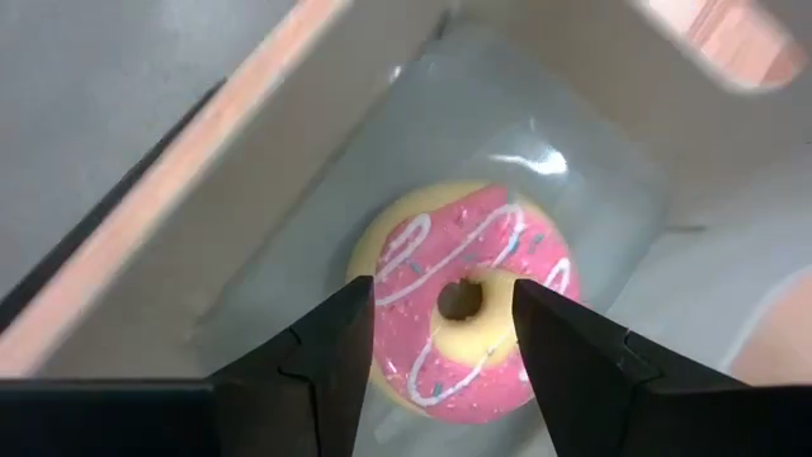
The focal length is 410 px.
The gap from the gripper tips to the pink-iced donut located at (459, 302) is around 2.9 cm.
